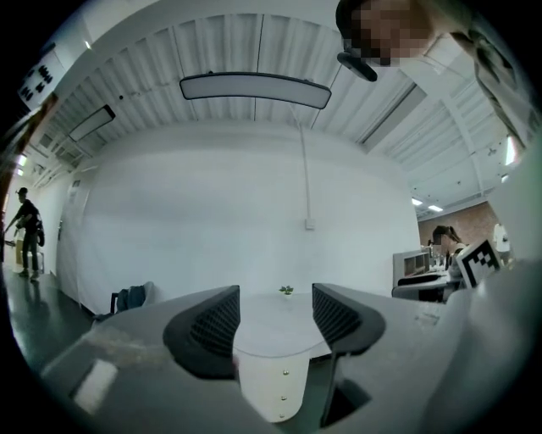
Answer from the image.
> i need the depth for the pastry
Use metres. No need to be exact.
pastry not found
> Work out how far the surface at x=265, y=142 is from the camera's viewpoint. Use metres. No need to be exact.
around 1.22 m
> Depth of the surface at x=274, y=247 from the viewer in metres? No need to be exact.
around 0.98 m
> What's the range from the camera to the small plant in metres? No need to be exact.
around 0.82 m
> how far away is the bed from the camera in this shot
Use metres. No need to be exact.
not in frame
